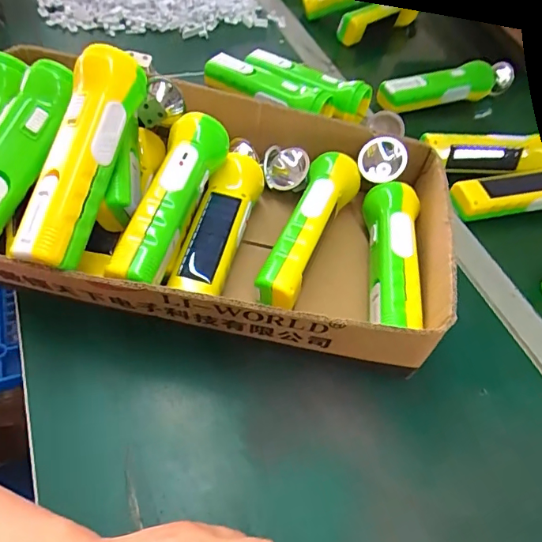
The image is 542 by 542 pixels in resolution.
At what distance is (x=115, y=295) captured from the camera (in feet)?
1.065

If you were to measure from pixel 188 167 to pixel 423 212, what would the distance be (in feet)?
0.707

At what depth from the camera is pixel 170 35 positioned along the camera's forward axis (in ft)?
2.218

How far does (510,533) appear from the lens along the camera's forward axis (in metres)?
0.315

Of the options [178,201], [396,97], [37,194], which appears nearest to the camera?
[37,194]

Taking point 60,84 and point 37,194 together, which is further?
point 60,84

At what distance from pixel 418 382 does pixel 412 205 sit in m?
0.159

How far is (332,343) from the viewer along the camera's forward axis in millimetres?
335

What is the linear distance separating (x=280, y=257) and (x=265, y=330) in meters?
0.064

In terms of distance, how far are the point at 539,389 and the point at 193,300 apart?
0.978 ft

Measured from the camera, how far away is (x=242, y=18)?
0.735 meters

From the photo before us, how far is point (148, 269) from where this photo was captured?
12.63 inches

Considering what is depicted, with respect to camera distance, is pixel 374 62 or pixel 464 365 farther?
pixel 374 62

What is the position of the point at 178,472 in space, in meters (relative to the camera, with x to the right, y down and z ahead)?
(-0.062, 0.136, 0.311)

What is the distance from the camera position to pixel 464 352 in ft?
1.300

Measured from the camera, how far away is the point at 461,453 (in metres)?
0.344

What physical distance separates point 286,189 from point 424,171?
5.35 inches

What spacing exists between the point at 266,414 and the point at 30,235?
0.206 metres

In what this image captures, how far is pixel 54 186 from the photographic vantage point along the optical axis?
30.5 centimetres

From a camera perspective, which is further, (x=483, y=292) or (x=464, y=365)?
(x=483, y=292)

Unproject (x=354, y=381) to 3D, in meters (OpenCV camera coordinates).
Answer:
(0.065, 0.086, 0.359)

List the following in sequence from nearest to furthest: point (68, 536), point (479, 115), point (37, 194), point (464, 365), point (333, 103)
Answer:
point (68, 536) → point (37, 194) → point (464, 365) → point (333, 103) → point (479, 115)

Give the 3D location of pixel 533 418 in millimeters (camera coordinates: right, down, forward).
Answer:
(210, 118, 368)
